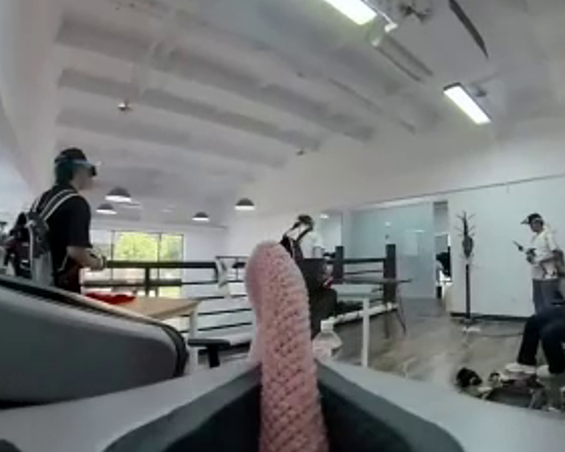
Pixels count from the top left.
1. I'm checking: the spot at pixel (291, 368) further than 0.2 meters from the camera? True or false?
False
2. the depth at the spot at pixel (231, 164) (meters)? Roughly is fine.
6.00 meters
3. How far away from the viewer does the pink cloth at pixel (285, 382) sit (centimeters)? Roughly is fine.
8 centimeters
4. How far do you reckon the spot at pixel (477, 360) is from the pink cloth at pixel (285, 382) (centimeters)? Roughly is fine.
378 centimeters
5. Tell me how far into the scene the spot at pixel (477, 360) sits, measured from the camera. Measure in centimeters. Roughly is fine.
285 centimeters
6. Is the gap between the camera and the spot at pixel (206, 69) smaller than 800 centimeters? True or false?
True
